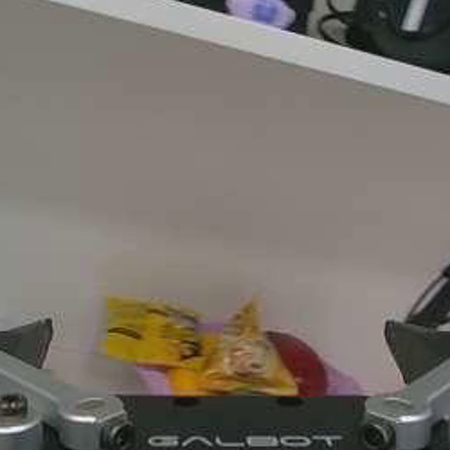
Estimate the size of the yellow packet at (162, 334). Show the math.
Actual size ~ 8.2 cm
Opposite edges: (107, 328), (200, 339)
Size in pixels = sqrt((200 - 107)**2 + (339 - 328)**2) = 94 px
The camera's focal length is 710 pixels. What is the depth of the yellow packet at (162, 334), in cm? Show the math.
Depth = focal length * actual size / size in pixels = 710 * 8.2 / 94 = 61.9 cm
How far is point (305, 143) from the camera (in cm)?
70.6
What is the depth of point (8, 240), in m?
0.673
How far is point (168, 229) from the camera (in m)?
0.700
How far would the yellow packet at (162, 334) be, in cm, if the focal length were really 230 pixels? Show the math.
Depth = focal length * actual size / size in pixels = 230 * 8.2 / 94 = 20.1 cm
